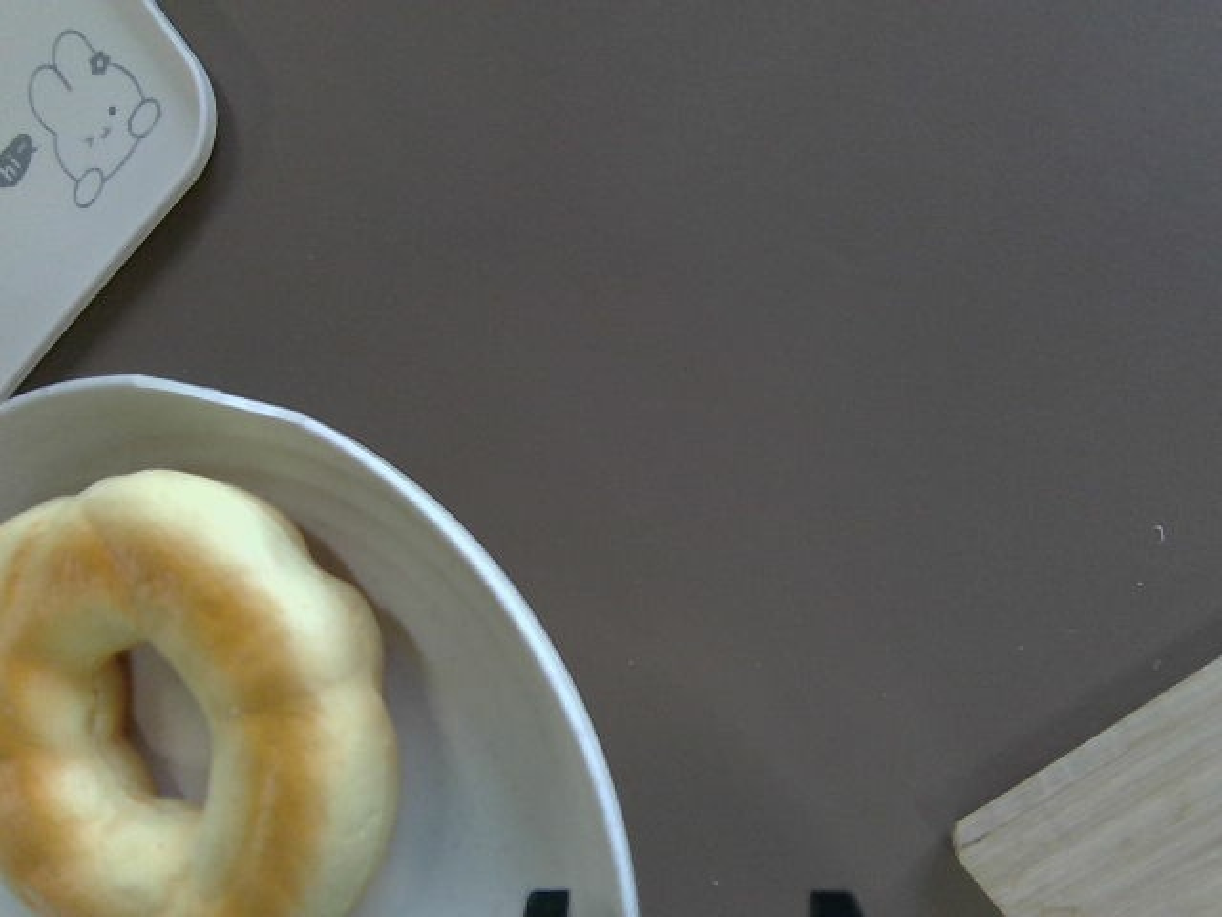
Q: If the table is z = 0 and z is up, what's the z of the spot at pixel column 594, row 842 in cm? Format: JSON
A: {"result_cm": 16.3}
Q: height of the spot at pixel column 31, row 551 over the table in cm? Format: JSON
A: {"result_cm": 18.1}
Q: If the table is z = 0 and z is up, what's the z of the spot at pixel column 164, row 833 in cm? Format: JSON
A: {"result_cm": 17.7}
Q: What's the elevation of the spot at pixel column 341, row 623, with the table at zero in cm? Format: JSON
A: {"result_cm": 17.2}
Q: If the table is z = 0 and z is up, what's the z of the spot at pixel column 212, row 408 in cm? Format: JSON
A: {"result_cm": 16.8}
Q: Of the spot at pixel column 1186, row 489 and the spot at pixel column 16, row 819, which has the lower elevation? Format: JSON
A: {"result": "spot at pixel column 1186, row 489"}
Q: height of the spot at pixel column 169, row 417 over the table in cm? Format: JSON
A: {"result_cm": 16.8}
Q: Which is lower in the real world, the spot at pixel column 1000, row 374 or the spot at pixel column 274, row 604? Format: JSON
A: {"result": "spot at pixel column 1000, row 374"}
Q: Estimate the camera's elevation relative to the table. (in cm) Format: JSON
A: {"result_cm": 30.3}
